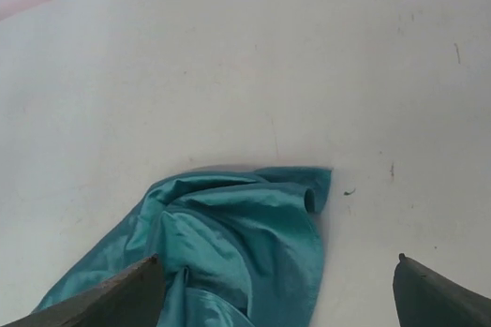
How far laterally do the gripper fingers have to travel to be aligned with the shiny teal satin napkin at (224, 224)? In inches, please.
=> Left: 2.3 in
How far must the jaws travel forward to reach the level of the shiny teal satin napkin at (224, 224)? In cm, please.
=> 18.0 cm
